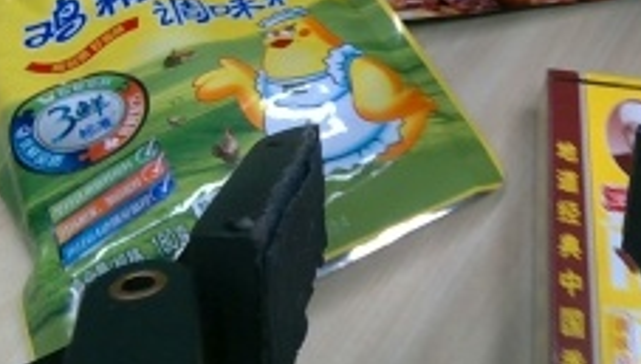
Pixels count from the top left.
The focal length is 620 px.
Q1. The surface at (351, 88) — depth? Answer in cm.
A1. Roughly 20.1 cm from the viewpoint.

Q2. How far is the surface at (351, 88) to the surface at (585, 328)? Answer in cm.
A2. approx 10.3 cm

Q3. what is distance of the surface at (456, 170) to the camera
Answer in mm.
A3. Roughly 190 mm.

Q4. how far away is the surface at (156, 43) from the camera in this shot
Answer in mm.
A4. Approximately 216 mm.

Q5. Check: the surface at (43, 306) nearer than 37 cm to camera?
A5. Yes

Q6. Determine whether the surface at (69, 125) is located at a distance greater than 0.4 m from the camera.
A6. No

